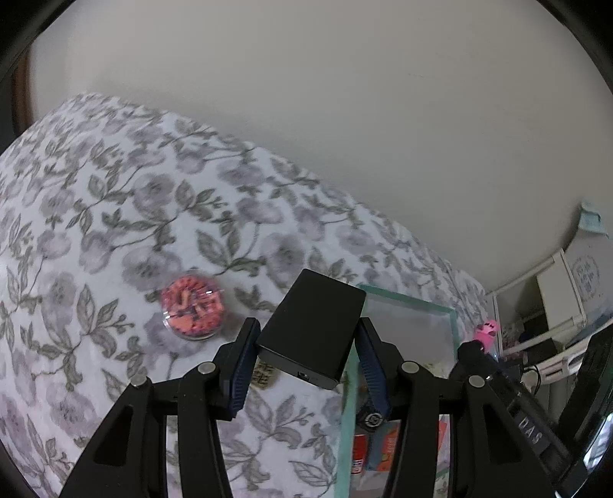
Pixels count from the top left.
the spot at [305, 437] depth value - 203 millimetres
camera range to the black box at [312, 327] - 103 millimetres
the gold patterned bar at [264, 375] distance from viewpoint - 209 millimetres
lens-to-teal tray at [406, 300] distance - 330 millimetres
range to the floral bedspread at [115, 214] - 221 millimetres
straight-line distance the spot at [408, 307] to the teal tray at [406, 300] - 22 millimetres
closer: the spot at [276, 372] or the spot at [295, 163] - the spot at [276, 372]
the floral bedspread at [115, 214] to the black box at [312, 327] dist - 285 millimetres
